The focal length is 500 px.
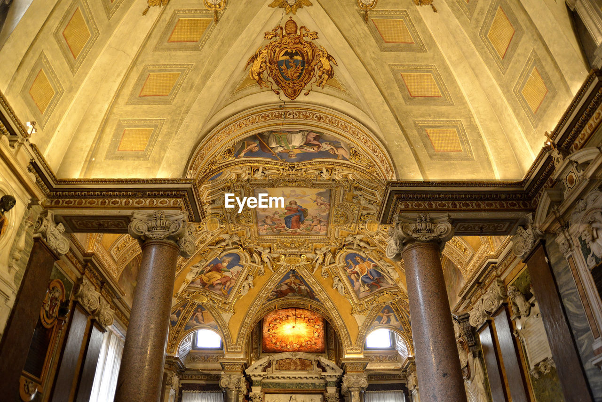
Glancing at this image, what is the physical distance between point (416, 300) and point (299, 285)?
43.3 feet

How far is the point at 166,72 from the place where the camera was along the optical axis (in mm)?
10250

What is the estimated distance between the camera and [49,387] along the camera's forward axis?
10.3 meters

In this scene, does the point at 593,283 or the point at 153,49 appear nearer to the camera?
the point at 593,283

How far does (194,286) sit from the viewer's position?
755 inches

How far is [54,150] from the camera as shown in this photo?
30.6 feet

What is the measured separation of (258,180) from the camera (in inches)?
577

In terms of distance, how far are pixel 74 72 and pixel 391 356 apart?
17480mm

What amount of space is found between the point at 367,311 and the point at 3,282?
49.7 ft

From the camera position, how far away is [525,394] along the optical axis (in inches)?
412

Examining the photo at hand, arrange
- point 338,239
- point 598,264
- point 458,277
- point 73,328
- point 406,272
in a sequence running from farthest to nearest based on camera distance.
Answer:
point 338,239 → point 458,277 → point 73,328 → point 406,272 → point 598,264

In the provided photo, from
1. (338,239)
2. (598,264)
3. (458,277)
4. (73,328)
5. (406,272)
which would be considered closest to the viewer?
(598,264)

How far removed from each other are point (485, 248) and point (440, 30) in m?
5.53

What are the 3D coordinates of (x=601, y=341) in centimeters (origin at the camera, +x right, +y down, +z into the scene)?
(428, 200, 716)

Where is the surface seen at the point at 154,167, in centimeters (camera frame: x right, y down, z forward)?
(-284, -65, 971)

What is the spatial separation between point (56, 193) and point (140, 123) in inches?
83.6

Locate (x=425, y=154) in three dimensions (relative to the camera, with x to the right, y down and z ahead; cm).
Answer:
(250, -93, 1006)

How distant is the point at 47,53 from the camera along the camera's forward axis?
28.0 feet

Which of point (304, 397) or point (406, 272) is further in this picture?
point (304, 397)

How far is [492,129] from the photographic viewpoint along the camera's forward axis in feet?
33.2

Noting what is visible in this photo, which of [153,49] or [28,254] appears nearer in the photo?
[28,254]

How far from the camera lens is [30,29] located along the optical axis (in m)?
7.87

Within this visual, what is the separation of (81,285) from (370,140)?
7.23 meters
